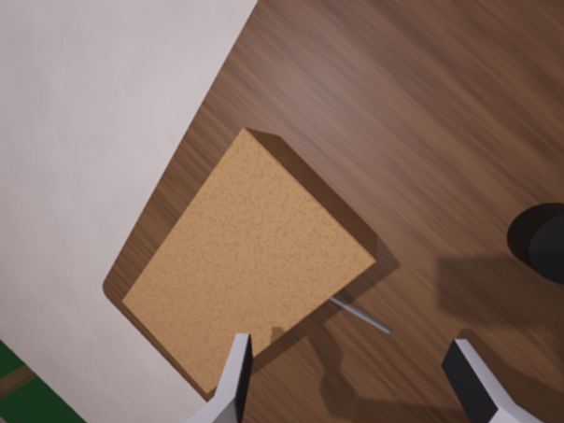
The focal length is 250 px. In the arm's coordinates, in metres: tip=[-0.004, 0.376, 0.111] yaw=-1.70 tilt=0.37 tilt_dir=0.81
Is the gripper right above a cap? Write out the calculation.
Cap: at (556, 242)
Spot straight below the gripper: (358, 292)
Gap right in the image ~ 0.085 m
Gap up in the image ~ 0.056 m
Image right, in the arm's axes = (cos(yaw), sin(yaw)) = (cos(-1.70), sin(-1.70)) = (-0.129, -0.992)
Image up, in the arm's axes = (-sin(yaw), cos(yaw)) = (0.992, -0.129)
Move = gap right * image right + gap up * image up = 0.085 * (-0.129, -0.992) + 0.056 * (0.992, -0.129) = (0.045, -0.092) m
Target = tip + move = (-0.004, 0.376) + (0.045, -0.092) = (0.041, 0.284) m
Length of the move = sqrt(0.045**2 + (-0.092)**2) = 0.102 m
Lined up (within 0.02 m)? 0.102 >= 0.02, so no
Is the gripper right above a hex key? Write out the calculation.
Hex key: at (360, 314)
Spot straight below the gripper: (358, 292)
Gap right in the image ~ 0.003 m
Gap up in the image ~ -0.014 m
Image right, in the arm's axes = (cos(yaw), sin(yaw)) = (cos(-1.70), sin(-1.70)) = (-0.129, -0.992)
Image up, in the arm's axes = (-sin(yaw), cos(yaw)) = (0.992, -0.129)
Move = gap right * image right + gap up * image up = 0.003 * (-0.129, -0.992) + (-0.014) * (0.992, -0.129) = (-0.014, -0.001) m
Target = tip + move = (-0.004, 0.376) + (-0.014, -0.001) = (-0.018, 0.375) m
Length of the move = sqrt((-0.014)**2 + (-0.001)**2) = 0.014 m
Lined up (within 0.02 m)? 0.014 < 0.02, so yes
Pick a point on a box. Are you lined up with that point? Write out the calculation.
Box: at (249, 257)
Spot straight below the gripper: (358, 292)
Gap right in the image ~ -0.058 m
Gap up in the image ~ 0.037 m
Image right, in the arm's axes = (cos(yaw), sin(yaw)) = (cos(-1.70), sin(-1.70)) = (-0.129, -0.992)
Image up, in the arm's axes = (-sin(yaw), cos(yaw)) = (0.992, -0.129)
Move = gap right * image right + gap up * image up = -0.058 * (-0.129, -0.992) + 0.037 * (0.992, -0.129) = (0.044, 0.053) m
Target = tip + move = (-0.004, 0.376) + (0.044, 0.053) = (0.040, 0.429) m
Length of the move = sqrt(0.044**2 + 0.053**2) = 0.069 m
Lined up (within 0.02 m)? 0.069 >= 0.02, so no
